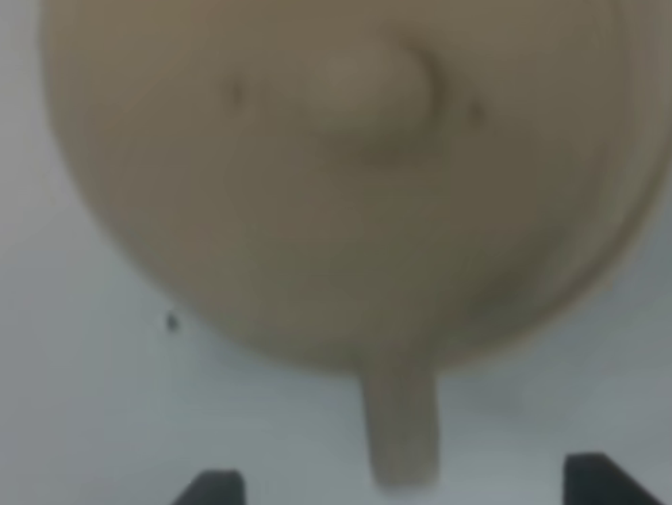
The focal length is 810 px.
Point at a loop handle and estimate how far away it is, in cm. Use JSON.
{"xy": [400, 431], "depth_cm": 16.9}
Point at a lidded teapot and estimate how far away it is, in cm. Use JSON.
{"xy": [364, 141], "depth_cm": 15.4}
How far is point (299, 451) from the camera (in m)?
0.17
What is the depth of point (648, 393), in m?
0.17
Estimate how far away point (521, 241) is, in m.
0.16
